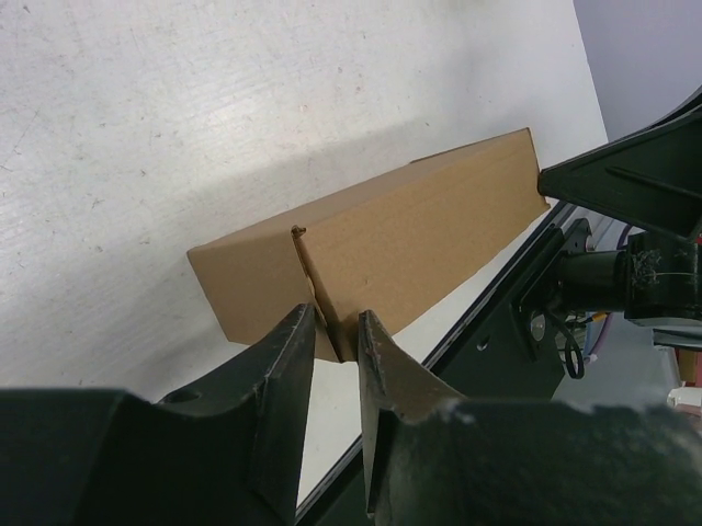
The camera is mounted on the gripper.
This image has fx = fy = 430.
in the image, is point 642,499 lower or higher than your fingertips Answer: lower
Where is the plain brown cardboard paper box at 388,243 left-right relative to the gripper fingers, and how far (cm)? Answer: 2.0 cm right
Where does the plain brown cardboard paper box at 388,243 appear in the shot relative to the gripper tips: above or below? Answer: above
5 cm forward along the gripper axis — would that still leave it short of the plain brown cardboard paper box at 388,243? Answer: nope
